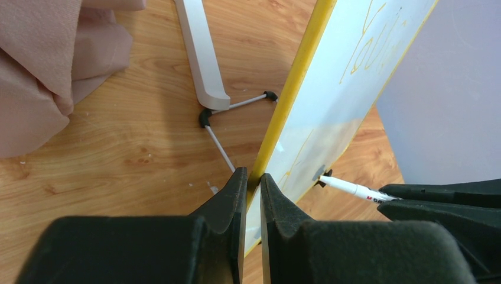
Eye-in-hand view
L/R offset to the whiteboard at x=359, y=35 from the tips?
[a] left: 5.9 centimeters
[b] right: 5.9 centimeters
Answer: b
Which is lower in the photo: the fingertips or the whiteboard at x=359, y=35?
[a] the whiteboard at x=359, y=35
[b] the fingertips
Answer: b
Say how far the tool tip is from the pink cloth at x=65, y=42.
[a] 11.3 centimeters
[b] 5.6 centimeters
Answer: a
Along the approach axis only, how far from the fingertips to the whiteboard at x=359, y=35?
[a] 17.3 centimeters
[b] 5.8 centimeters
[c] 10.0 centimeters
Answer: b
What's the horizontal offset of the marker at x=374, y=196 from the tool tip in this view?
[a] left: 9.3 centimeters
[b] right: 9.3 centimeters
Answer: b
